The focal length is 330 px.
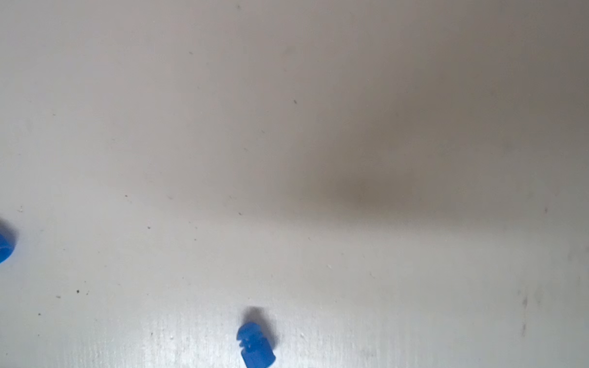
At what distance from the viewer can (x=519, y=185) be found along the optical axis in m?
0.173

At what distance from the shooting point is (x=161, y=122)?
172mm

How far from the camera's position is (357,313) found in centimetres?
17.3

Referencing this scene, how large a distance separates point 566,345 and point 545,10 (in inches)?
5.68

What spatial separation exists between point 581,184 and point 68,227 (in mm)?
260

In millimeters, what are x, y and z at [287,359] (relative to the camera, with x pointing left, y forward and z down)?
(4, 173, 88)

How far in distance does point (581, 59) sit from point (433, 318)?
0.127 metres

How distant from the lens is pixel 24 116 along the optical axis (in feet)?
0.560

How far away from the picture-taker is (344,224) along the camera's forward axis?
17.2 centimetres

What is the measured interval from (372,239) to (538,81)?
0.323 ft

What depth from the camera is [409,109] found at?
173mm

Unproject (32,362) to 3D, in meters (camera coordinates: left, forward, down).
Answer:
(0.161, 0.171, 0.103)

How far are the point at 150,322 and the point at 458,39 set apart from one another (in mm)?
208

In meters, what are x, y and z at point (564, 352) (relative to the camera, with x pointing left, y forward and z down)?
(-0.125, 0.173, 0.075)

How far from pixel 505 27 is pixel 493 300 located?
119mm

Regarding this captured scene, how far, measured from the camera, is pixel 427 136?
0.173m

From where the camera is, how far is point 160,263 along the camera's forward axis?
0.171 m

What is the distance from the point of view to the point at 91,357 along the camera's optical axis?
172 millimetres
